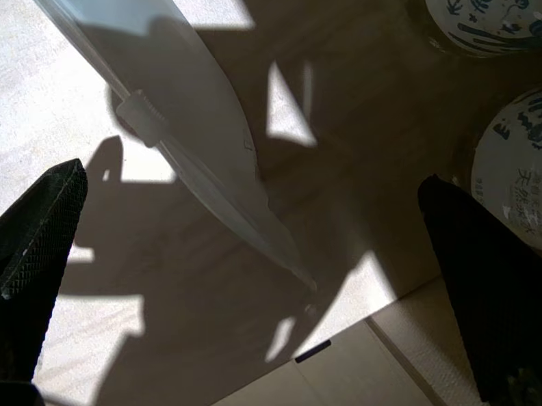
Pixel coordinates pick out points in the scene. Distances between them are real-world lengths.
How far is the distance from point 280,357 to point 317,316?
0.096 ft

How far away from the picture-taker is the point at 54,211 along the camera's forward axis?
0.093 meters

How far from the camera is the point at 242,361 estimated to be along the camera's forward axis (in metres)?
0.228

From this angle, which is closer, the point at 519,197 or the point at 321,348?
the point at 519,197

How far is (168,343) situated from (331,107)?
0.139 metres

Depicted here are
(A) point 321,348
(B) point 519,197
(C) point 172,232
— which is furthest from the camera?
(A) point 321,348

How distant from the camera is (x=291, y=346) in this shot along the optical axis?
0.762ft

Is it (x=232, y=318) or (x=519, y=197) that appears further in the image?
(x=232, y=318)

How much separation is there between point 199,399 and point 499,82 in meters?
0.215

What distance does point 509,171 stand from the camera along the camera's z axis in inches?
7.24

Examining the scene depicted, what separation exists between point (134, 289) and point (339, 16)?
0.157 m

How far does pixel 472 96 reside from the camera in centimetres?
21.9

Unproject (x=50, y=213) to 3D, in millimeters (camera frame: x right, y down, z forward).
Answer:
(-48, 2, 91)

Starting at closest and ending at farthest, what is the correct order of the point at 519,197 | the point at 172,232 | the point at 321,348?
the point at 519,197, the point at 172,232, the point at 321,348

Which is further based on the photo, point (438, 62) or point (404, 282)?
point (404, 282)

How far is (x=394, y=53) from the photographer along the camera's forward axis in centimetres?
20.7

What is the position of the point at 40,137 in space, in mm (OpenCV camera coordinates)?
(-101, -29, 181)

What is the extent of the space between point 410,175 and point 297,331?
0.317 feet

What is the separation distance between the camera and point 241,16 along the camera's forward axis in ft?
0.618

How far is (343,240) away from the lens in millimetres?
224

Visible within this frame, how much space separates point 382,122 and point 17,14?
167 mm

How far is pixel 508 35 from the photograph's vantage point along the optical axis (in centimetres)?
16.1

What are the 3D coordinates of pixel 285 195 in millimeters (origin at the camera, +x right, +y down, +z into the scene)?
(6, -4, 212)
